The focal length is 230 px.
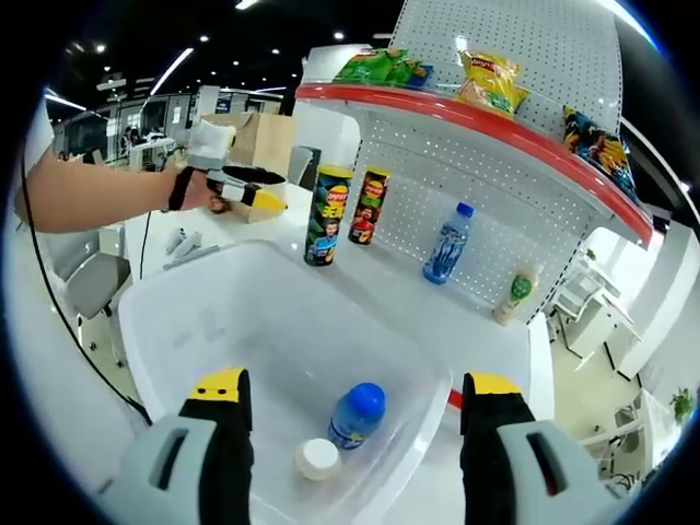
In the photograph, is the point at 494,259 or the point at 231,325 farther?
the point at 494,259

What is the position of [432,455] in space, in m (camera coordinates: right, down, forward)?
(0.141, 0.382, 0.321)

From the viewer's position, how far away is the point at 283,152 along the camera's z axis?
0.876 meters

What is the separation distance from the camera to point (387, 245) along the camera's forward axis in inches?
26.68

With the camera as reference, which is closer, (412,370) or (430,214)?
(412,370)

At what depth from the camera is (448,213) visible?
582 mm

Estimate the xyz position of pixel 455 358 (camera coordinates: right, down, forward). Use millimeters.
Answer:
(171, 173, 369)

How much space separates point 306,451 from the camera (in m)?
0.183

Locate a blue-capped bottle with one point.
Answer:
(356,416)

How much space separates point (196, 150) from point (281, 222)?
0.781m

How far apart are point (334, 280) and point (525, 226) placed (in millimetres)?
488

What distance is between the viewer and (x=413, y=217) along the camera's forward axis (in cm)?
64.0

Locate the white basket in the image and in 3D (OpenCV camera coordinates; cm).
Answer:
(219, 317), at (-28.4, 11.0, 39.1)

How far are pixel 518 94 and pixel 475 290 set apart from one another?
1.734 ft

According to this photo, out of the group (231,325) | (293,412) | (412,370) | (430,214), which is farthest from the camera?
(430,214)

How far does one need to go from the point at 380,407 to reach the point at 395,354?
0.089 metres

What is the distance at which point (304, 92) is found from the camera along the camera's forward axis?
0.359 meters

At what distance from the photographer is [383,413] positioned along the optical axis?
0.231m

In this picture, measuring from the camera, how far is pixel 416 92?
0.265 metres
